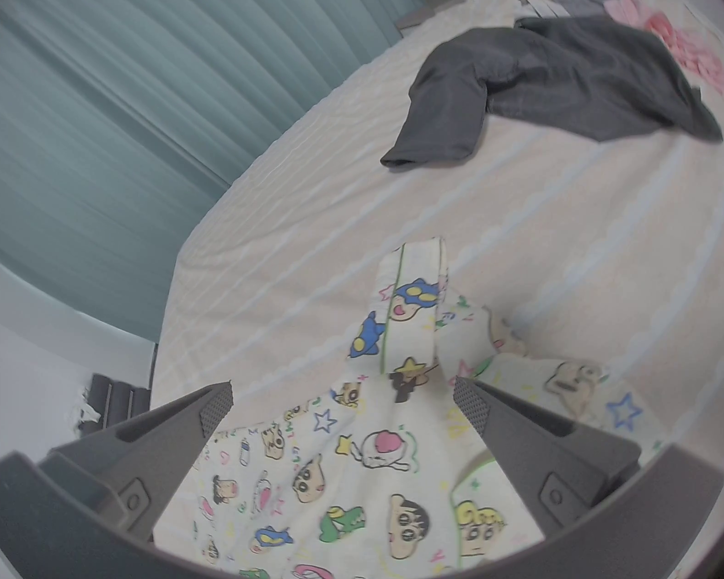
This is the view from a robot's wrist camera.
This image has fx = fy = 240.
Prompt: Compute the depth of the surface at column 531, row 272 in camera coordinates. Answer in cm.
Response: The surface at column 531, row 272 has a depth from the camera of 18.2cm.

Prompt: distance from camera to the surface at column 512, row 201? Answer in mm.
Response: The surface at column 512, row 201 lies at roughly 214mm from the camera.

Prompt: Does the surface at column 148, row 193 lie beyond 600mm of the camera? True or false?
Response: true

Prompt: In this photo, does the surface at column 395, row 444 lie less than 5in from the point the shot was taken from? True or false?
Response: false

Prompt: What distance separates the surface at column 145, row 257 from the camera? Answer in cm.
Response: The camera sees the surface at column 145, row 257 at a depth of 121.5cm.

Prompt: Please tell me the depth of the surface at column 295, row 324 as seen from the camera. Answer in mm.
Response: Measured from the camera, the surface at column 295, row 324 is 308mm away.

